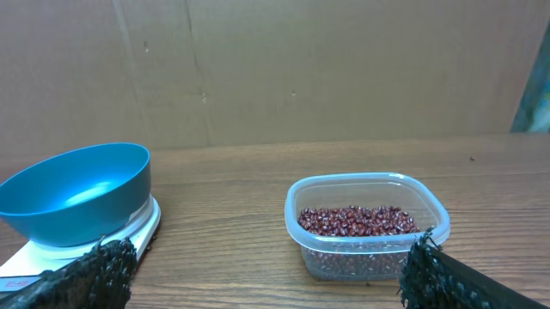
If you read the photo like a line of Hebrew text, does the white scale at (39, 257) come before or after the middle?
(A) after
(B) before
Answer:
A
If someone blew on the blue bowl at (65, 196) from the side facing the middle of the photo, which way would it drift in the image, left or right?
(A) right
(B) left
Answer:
B
